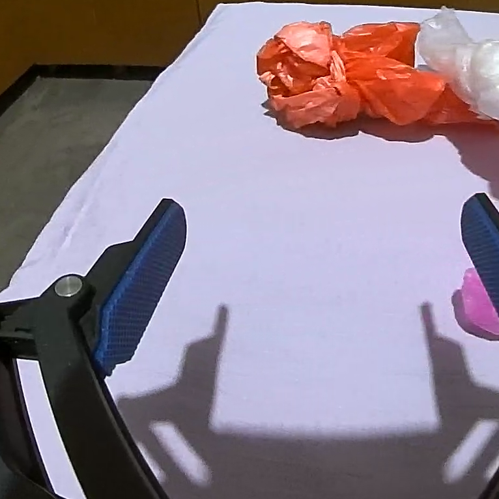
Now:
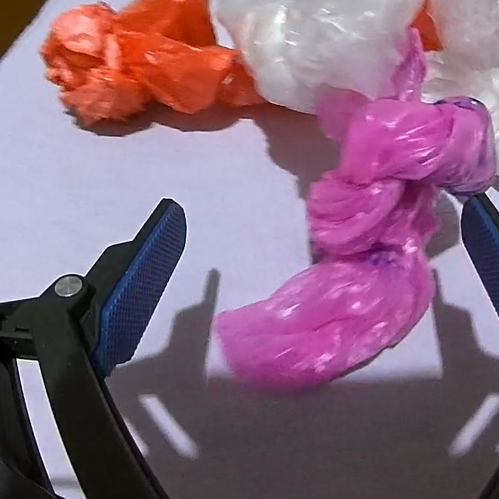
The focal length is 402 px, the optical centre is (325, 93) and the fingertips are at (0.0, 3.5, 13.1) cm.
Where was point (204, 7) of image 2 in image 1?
[413, 39]
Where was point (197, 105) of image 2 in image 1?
[409, 119]
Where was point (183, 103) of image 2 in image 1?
[397, 115]
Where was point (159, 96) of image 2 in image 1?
[376, 107]
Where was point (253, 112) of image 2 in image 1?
[447, 129]
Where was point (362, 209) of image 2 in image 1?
out of view
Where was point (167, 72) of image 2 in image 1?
[393, 88]
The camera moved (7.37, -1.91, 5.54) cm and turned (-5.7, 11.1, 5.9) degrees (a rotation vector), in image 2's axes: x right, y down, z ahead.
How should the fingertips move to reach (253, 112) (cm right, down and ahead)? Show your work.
In image 1: (447, 129)
Lens distortion: small
Corrected for the turn = (447, 129) rotated by (5.7, -11.1, -5.9) degrees = (366, 80)
Shift in x = 366 - 253 = 113 px
Pixels from centre = 366 - 325 = 41 px
Depth = (focal length * move right - pixels from centre * move ahead) / shift = (402 * 7.37 - 41 * 5.54) / 113 = (2962.74 - 227.14) / 113 = 2735.6 / 113 = 24.2 cm
Right of the camera = (x - centre x) * depth / focal length = (253 - 325) * 24.2 / 402 = -4.3 cm
Down from the camera = (y - centre y) * depth / focal length = (112 - 93) * 24.2 / 402 = 1.1 cm
From the fingertips = (right, down, depth) - fingertips = (-4.3, 1.1, 24.2) - (0.0, 3.5, 13.1) = (-4.3, -2.4, 11.1) cm
Between the fingers? no
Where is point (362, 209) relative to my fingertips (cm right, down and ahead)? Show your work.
In image 1: out of view, so can't triangulate
Depth: about 12.0 cm
Right of the camera: about 1.2 cm
Down from the camera: about 3.6 cm
From the fingertips = (right, down, depth) - fingertips = (1.2, 3.6, 12.0) - (0.0, 3.5, 13.1) = (1.2, 0.1, -1.1) cm
Between the fingers? yes
